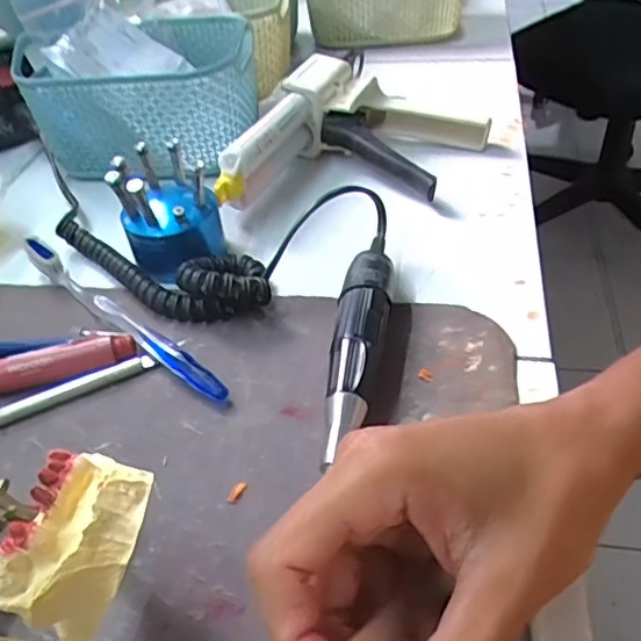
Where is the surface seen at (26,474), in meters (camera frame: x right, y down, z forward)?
(-0.136, 0.071, 0.299)

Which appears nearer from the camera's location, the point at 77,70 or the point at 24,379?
the point at 24,379

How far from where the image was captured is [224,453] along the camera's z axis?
11.71 inches

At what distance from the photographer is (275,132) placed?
437mm

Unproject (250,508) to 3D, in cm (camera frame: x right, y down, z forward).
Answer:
(-3.0, 8.0, 27.6)

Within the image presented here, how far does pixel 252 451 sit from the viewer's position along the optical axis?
0.299 m

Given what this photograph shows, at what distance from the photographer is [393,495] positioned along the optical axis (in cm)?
18.6

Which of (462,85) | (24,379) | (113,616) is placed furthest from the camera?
(462,85)

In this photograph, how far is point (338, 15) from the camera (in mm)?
655

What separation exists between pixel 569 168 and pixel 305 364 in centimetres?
148.8

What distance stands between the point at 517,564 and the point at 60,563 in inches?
5.15

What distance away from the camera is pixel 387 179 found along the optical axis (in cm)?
45.5

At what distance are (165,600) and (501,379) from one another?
18.1 cm

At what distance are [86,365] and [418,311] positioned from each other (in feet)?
0.589

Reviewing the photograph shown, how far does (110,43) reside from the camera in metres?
0.497

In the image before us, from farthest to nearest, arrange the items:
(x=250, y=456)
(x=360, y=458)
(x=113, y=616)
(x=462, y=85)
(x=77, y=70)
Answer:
1. (x=462, y=85)
2. (x=77, y=70)
3. (x=250, y=456)
4. (x=113, y=616)
5. (x=360, y=458)

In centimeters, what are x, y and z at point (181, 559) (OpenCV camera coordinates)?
(-5.6, 9.6, 26.0)

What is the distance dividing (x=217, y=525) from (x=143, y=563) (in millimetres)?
32

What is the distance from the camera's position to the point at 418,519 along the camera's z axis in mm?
189

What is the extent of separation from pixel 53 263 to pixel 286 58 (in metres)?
0.296

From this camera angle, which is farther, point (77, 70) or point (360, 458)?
point (77, 70)

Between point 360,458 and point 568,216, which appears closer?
point 360,458

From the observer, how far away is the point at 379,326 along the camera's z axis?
0.327 meters
